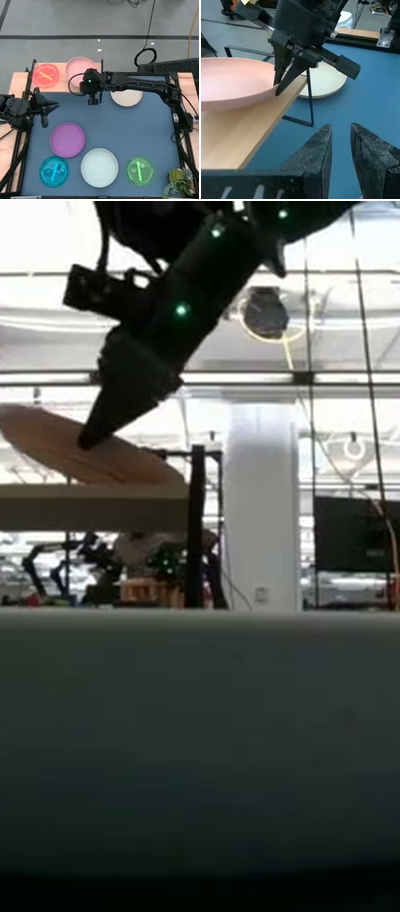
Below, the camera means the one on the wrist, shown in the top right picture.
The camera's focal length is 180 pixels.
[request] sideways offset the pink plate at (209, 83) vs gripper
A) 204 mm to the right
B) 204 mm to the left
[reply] B) 204 mm to the left
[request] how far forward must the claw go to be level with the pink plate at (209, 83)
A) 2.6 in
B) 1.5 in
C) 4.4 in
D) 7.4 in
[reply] D) 7.4 in
